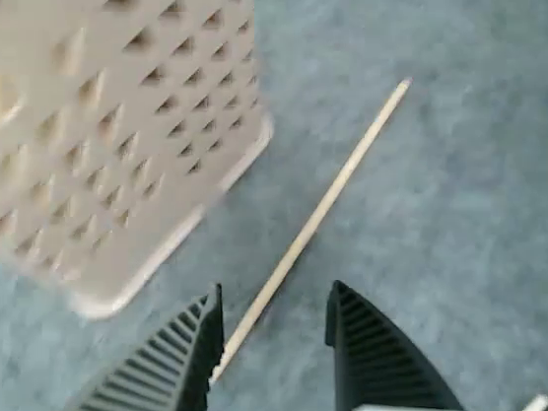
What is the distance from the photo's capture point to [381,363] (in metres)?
0.095

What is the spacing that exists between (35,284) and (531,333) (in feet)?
0.703

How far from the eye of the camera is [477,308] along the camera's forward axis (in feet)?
0.625

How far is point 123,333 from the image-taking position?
0.630 ft

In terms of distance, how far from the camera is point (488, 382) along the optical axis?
183 mm

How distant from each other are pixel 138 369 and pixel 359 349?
0.047 metres

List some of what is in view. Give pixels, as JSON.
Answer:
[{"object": "basket", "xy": [103, 129]}]

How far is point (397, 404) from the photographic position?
83 mm

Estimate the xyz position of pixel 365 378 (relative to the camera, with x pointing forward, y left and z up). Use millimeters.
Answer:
(89, -18, -34)

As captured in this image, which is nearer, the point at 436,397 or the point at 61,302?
the point at 436,397

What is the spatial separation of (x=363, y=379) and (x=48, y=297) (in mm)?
161

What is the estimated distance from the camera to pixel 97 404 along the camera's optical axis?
80 millimetres

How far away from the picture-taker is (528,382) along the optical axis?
18.2 cm

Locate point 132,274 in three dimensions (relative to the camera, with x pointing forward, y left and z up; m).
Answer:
(0.204, 0.065, -0.032)

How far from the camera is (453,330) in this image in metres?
0.189

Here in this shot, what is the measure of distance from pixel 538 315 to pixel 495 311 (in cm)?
1.7

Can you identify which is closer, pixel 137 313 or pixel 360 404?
pixel 360 404
